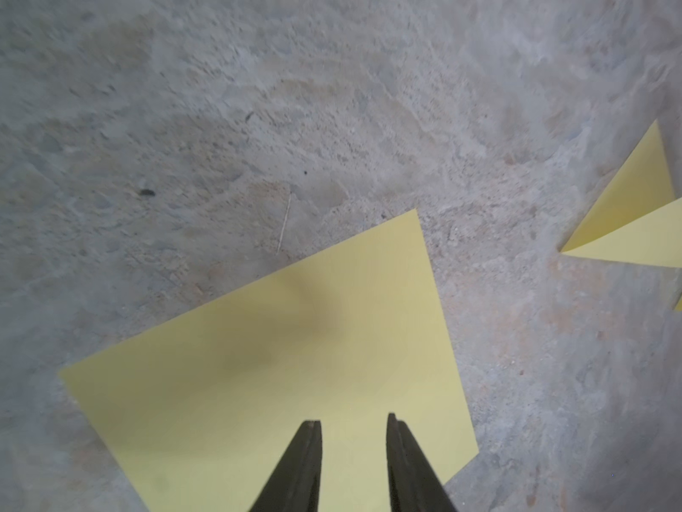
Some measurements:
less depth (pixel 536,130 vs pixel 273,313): Pixel 273,313.
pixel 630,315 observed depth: 206 mm.
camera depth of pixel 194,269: 102 mm.
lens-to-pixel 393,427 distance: 85 mm.
